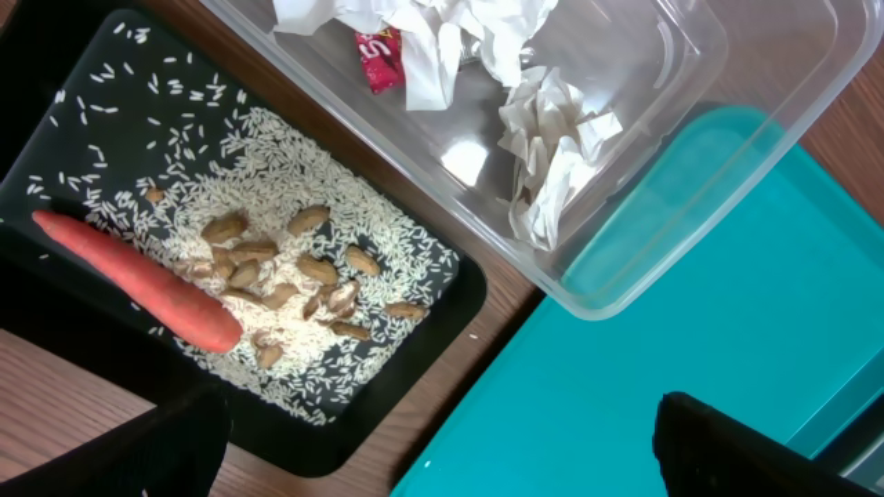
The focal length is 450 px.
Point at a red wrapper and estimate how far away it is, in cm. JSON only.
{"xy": [379, 46], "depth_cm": 22.4}
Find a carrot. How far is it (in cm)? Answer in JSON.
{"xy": [188, 311], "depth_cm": 26.9}
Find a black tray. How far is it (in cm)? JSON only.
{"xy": [80, 326], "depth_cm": 27.1}
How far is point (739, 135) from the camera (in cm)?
29.7
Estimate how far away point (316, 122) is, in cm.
26.8
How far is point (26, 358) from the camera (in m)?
0.288
